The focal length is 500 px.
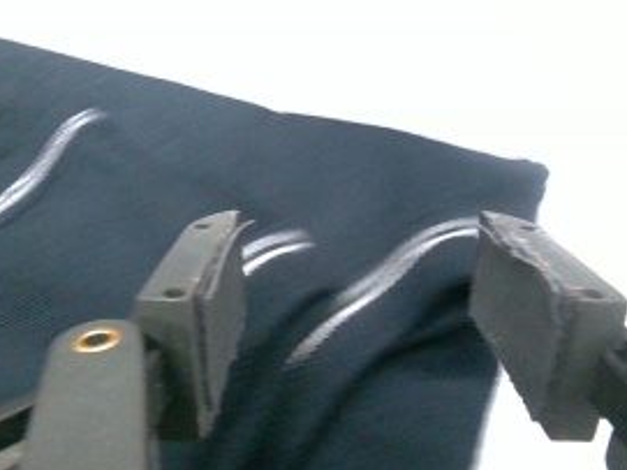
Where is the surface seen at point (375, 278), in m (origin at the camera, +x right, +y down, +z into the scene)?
(0.020, 0.014, 0.164)

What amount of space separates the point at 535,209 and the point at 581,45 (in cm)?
15.3

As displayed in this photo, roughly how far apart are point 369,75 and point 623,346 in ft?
0.70

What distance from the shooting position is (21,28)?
30.3 cm

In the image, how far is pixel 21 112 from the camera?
8.74 inches

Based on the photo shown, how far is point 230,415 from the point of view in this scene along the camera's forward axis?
13.4 centimetres

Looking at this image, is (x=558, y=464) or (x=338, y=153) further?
(x=338, y=153)

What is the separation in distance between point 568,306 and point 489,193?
0.12 meters

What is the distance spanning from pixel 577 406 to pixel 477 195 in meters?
0.12

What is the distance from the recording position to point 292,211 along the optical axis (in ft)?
0.61

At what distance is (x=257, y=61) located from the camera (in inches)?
10.75

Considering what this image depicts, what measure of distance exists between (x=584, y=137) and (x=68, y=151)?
0.22 meters

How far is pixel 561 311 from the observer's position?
0.242 feet

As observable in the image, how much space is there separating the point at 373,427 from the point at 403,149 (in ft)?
0.36

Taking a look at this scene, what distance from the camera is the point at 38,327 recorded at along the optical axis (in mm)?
163

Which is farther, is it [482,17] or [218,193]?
[482,17]

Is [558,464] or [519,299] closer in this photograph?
[519,299]

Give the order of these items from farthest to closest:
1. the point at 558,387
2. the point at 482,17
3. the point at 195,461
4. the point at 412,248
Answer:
the point at 482,17, the point at 412,248, the point at 195,461, the point at 558,387

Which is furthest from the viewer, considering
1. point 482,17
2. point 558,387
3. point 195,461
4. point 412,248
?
point 482,17

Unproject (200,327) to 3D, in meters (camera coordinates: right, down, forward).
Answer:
(-0.017, 0.014, 0.077)

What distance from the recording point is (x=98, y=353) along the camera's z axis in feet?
0.22

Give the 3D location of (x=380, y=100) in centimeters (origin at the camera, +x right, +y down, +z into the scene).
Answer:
(3.3, -6.5, 24.4)

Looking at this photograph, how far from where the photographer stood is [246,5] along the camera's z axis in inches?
12.78
